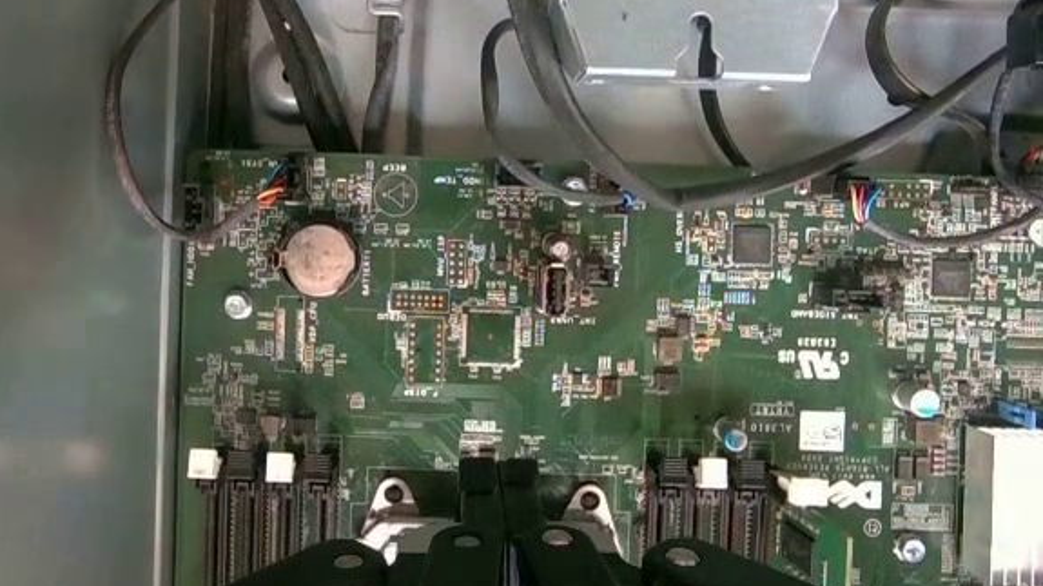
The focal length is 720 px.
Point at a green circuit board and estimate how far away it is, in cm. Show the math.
Position in the image: (766, 320)
Edge pixels: (181, 374), (985, 409)
Span in the image = sqrt((985 - 181)**2 + (409 - 374)**2) = 805 px
True span ~ 23.1 cm
Depth = focal length * true span / span in the image = 720 * 23.1 / 805 = 20.7 cm
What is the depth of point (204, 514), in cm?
20.3
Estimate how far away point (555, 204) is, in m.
0.20
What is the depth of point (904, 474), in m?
0.20
